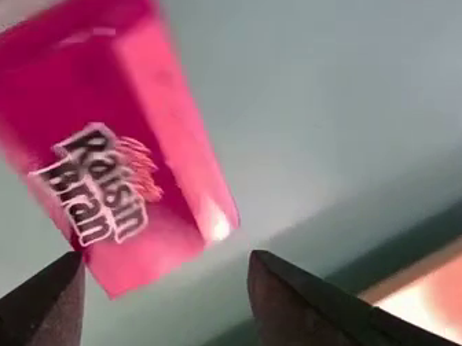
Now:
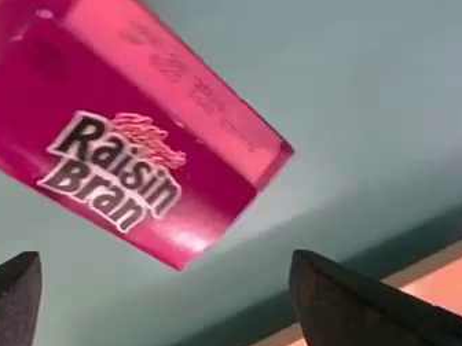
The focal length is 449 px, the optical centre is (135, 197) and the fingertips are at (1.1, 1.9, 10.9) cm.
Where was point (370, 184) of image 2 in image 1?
[371, 184]
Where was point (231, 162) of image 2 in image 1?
[192, 208]
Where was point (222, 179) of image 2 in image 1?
[183, 221]
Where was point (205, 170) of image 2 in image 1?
[173, 211]
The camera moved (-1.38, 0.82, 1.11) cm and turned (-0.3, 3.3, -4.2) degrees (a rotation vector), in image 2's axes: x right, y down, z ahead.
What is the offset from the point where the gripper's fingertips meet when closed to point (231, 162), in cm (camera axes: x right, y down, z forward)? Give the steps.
In image 1: (192, 208)
Lens distortion: small
With the camera's turn undone = (192, 208) rotated by (0.3, -3.3, 4.2) degrees = (165, 209)
Parallax in x = 165 - 231 = -66 px
Pixels from centre = 165 - 135 = 30 px
Depth = (focal length · move right - pixels from centre · move ahead) / parallax = (449 · (-1.38) - 30 · 1.11) / (-66) = (-619.62 - 33.3) / (-66) = -652.92 / (-66) = 9.9 cm
Right of the camera = (x - centre x) · depth / focal length = (231 - 135) · 9.9 / 449 = 2.1 cm
Down from the camera = (y - centre y) · depth / focal length = (162 - 197) · 9.9 / 449 = -0.8 cm
Offset = (right, down, depth) - fingertips = (2.1, -0.8, 9.9) - (1.1, 1.9, 10.9) = (1.0, -2.7, -1.0) cm
Between the fingers? no
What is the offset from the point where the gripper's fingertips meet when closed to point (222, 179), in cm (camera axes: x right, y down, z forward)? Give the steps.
In image 1: (183, 221)
Lens distortion: small
With the camera's turn undone = (183, 221) rotated by (0.3, -3.3, 4.2) degrees = (155, 221)
Parallax in x = 155 - 222 = -67 px
Pixels from centre = 155 - 135 = 20 px
Depth = (focal length · move right - pixels from centre · move ahead) / parallax = (449 · (-1.38) - 20 · 1.11) / (-67) = (-619.62 - 22.2) / (-67) = -641.82 / (-67) = 9.6 cm
Right of the camera = (x - centre x) · depth / focal length = (222 - 135) · 9.6 / 449 = 1.9 cm
Down from the camera = (y - centre y) · depth / focal length = (179 - 197) · 9.6 / 449 = -0.4 cm
Offset = (right, down, depth) - fingertips = (1.9, -0.4, 9.6) - (1.1, 1.9, 10.9) = (0.8, -2.3, -1.3) cm
Between the fingers? no
